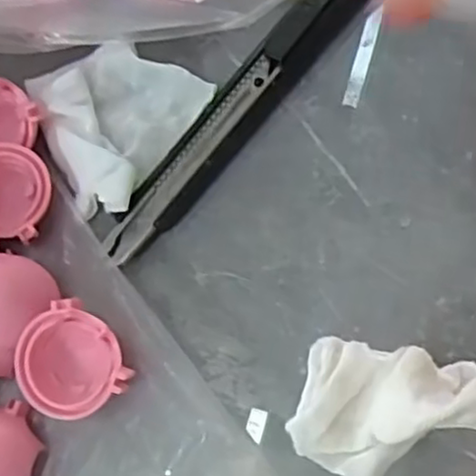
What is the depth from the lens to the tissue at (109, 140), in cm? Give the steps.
Edge pixels: (53, 159), (214, 84)
Physical span across the view ≈ 5.7 cm
Span in pixels = √((214 - 53)² + (159 - 84)²) = 178 px
Focal length ≈ 710 px
Depth = focal length · physical span / span in pixels = 710 · 5.7 / 178 = 22.7 cm
